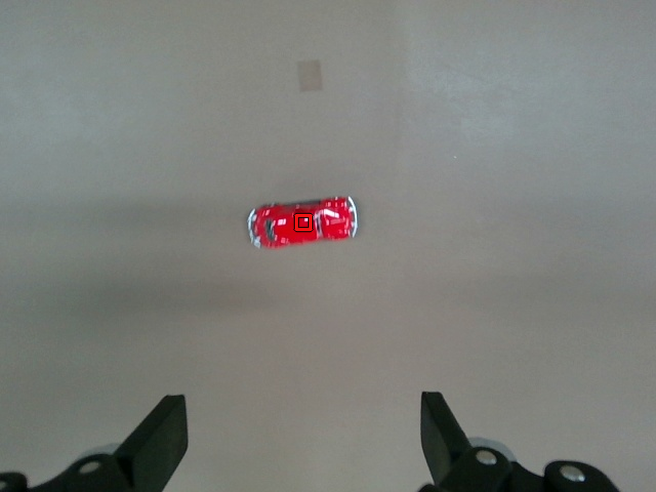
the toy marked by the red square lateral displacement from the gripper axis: Left: 1.9 cm
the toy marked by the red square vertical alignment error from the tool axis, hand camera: Up: 6.8 cm
